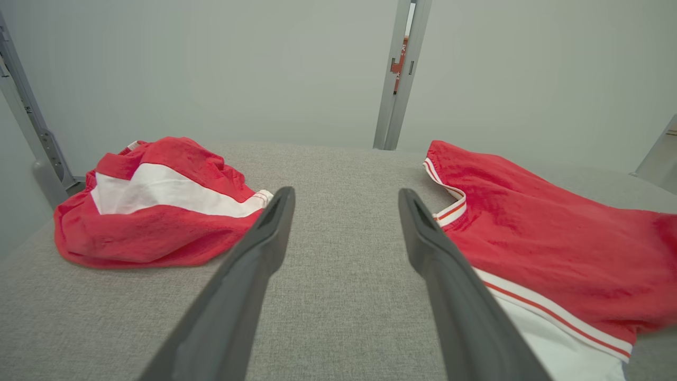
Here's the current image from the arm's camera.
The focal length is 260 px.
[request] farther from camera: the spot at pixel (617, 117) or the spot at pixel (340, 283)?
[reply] Looks like the spot at pixel (617, 117).
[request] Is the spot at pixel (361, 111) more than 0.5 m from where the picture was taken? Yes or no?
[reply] yes
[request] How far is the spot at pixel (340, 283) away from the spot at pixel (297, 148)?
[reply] I get 0.284 m.
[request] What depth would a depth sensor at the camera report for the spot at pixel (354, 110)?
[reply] Around 0.738 m.
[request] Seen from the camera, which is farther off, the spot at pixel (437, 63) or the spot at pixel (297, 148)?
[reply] The more distant is the spot at pixel (437, 63).
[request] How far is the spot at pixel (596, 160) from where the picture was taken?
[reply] I'd estimate 0.873 m.
